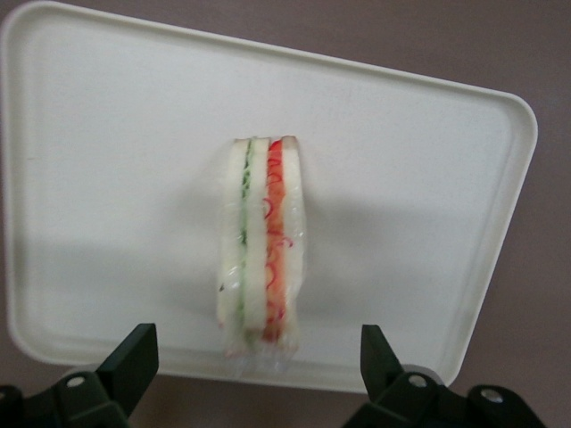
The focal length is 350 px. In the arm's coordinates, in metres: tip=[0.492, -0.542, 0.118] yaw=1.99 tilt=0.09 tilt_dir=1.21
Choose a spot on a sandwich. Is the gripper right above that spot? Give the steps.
Sandwich: pixel (264, 250)
Where the gripper would land: (262, 295)
Gap right in the picture ≈ 0.002 m
Gap up in the picture ≈ 0.023 m
Picture right, in the arm's axes = (cos(yaw), sin(yaw)) = (cos(1.99), sin(1.99)) = (-0.407, 0.913)
Picture up, in the arm's axes = (-sin(yaw), cos(yaw)) = (-0.913, -0.407)
Move = gap right · picture right + gap up · picture up = 0.002 · (-0.407, 0.913) + 0.023 · (-0.913, -0.407) = (-0.022, -0.008) m
New position = tip + move = (0.492, -0.542) + (-0.022, -0.008) = (0.470, -0.550) m
Distance to move = √((-0.022)² + (-0.008)²) = 0.023 m
Lined up (within 0.02 m)? 0.023 ≥ 0.02, so no
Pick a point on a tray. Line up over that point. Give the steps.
Tray: pixel (107, 178)
Where the gripper would land: (262, 295)
Gap right in the picture ≈ -0.114 m
Gap up in the picture ≈ 0.059 m
Picture right, in the arm's axes = (cos(yaw), sin(yaw)) = (cos(1.99), sin(1.99)) = (-0.407, 0.913)
Picture up, in the arm's axes = (-sin(yaw), cos(yaw)) = (-0.913, -0.407)
Move = gap right · picture right + gap up · picture up = -0.114 · (-0.407, 0.913) + 0.059 · (-0.913, -0.407) = (-0.007, -0.128) m
New position = tip + move = (0.492, -0.542) + (-0.007, -0.128) = (0.485, -0.670) m
Distance to move = √((-0.007)² + (-0.128)²) = 0.128 m
Lined up before moving (within 0.02 m)? 0.128 ≥ 0.02, so no
